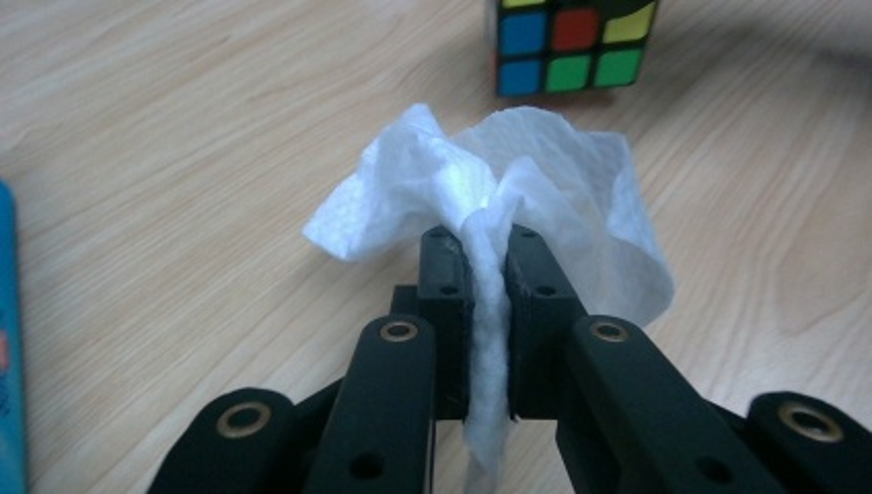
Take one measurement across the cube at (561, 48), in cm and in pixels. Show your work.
Real size ≈ 5.3 cm
Opposite edges: (494, 48), (642, 48)
Apparent size = 642 - 494 = 148 px
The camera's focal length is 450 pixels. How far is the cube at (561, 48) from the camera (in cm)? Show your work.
Distance from the camera = focal length × real size / apparent size = 450 × 5.3 / 148 = 16.1 cm
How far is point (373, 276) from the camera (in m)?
0.151
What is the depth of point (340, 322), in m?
0.141
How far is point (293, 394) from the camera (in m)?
0.129
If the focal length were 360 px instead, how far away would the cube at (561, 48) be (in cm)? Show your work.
Distance from the camera = focal length × real size / apparent size = 360 × 5.3 / 148 = 12.9 cm
